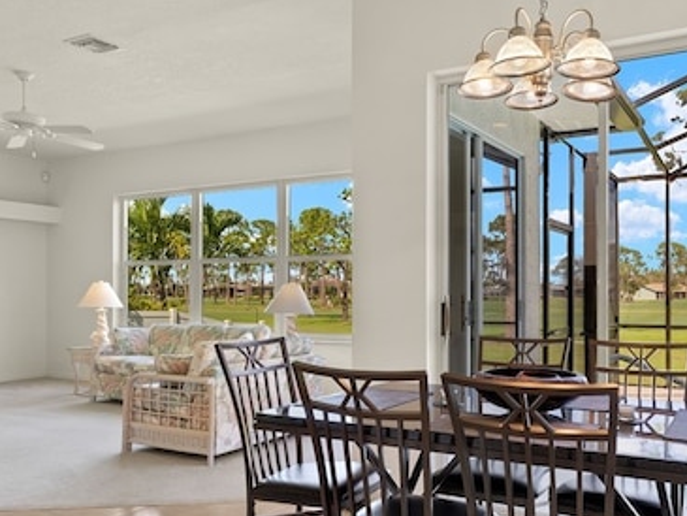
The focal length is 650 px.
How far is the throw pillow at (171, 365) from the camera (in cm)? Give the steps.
Endpoints: (154, 363), (190, 365)
Actual size: about 27.0 cm
Size in the image = sqrt((190 - 154)^2 + (365 - 363)^2) = 36 px
Distance = focal length * actual size / size in the image = 650 * 27.0 / 36 = 487.5 cm
